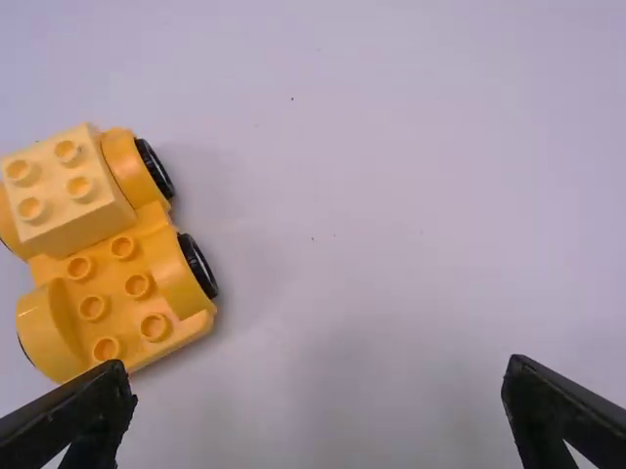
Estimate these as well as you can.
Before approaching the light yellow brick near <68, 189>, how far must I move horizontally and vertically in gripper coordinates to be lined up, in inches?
left 3.2; up 1.3
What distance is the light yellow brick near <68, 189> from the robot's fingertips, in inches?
3.9
